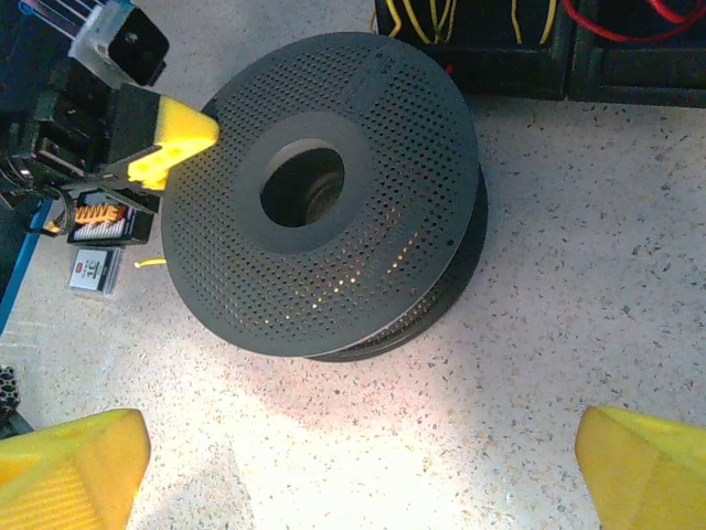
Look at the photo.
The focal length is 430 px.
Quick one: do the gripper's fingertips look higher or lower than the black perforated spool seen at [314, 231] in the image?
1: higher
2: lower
2
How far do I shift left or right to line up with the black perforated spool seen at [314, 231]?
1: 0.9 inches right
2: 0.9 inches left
2
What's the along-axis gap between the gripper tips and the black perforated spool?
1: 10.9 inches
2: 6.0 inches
2
